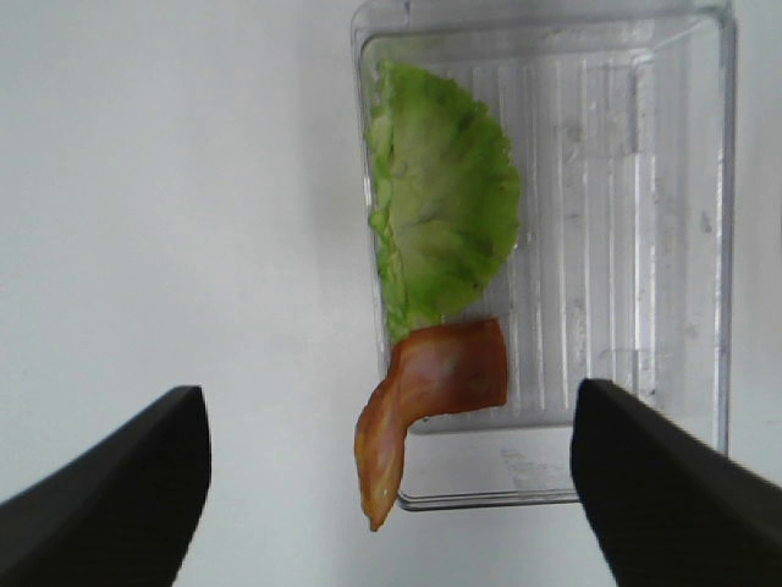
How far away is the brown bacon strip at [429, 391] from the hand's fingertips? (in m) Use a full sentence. Distance from the claw tips to the brown bacon strip at [429, 391] is estimated at 0.164 metres.
